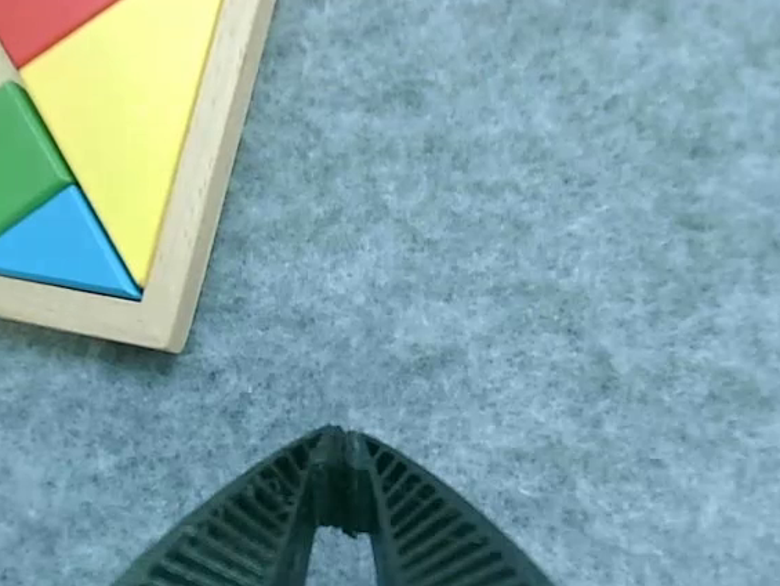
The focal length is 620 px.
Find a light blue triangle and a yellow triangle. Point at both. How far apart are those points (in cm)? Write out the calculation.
Light blue triangle: at (60, 246), depth ~ 14.8 cm
Yellow triangle: at (112, 90), depth ~ 15.3 cm
Difference in the image plane ~ 4.0 cm
Depth difference = 15.3 - 14.8 = 0.5 cm
Distance = sqrt(difference in the image plane**2 + depth difference**2) = sqrt(4.0**2 + 0.5**2) = 4.0 cm
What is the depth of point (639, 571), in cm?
12.9
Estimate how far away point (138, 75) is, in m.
0.153
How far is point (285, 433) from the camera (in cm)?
14.3
